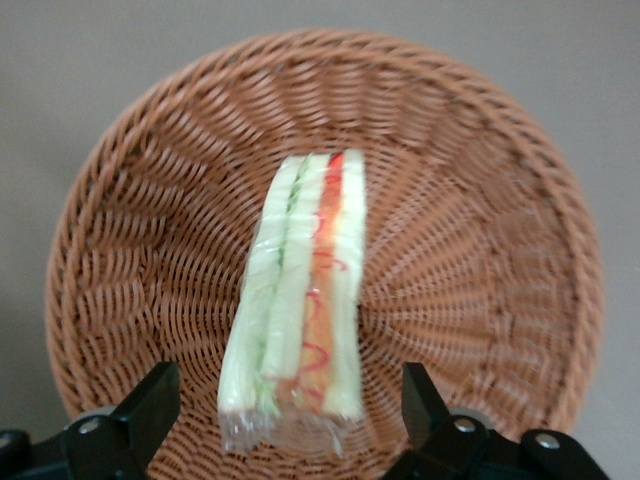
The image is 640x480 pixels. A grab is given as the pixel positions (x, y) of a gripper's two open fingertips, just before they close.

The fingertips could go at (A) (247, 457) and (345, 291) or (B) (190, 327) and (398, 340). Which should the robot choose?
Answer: B

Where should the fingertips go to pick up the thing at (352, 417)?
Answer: [[195, 295], [400, 327]]

